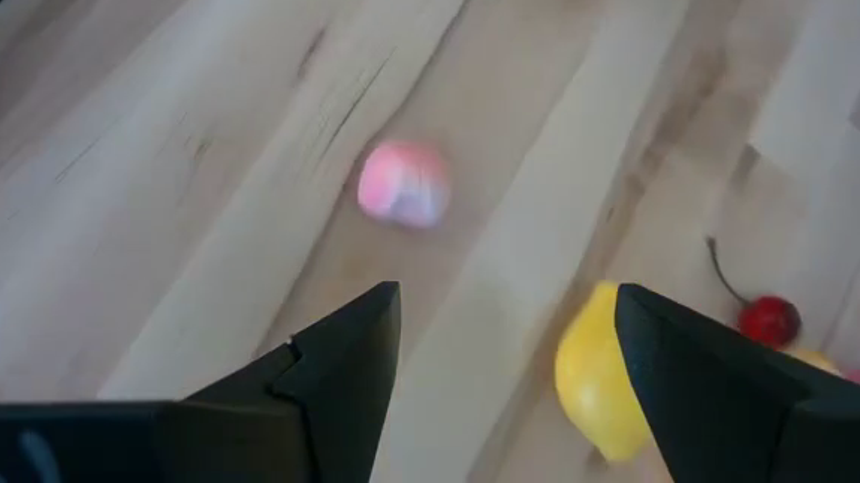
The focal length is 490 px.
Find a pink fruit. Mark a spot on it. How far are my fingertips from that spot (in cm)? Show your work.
Where the fingertips would meet: pixel (511, 303), depth ~ 11.0 cm
Pink fruit: pixel (403, 189), depth ~ 16.2 cm
Forward = object depth - fingertip depth = 16.2 - 11.0 = 5.2 cm
Right of the fingertips ~ -3.1 cm
Down from the fingertips ~ -2.9 cm
Total distance = sqrt(forward**2 + right**2 + down**2) = sqrt(5.2**2 + (-3.1)**2 + (-2.9)**2) = 6.7 cm
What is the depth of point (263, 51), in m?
0.182
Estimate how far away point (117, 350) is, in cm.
16.7
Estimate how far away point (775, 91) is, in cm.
23.2
